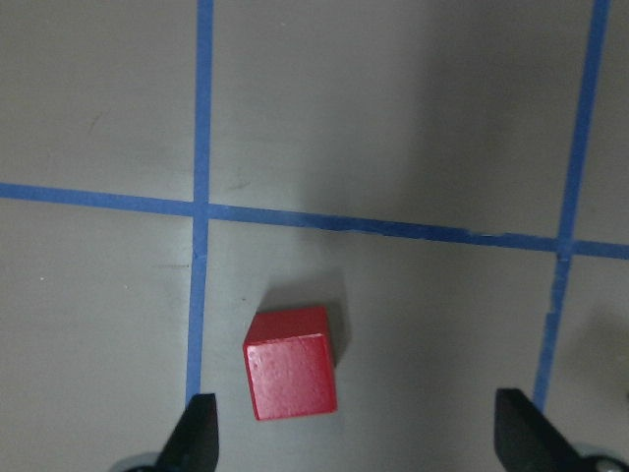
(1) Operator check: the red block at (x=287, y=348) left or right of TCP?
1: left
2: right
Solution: 1: left
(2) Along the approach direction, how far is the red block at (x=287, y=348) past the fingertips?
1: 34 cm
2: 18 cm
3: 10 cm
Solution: 3: 10 cm
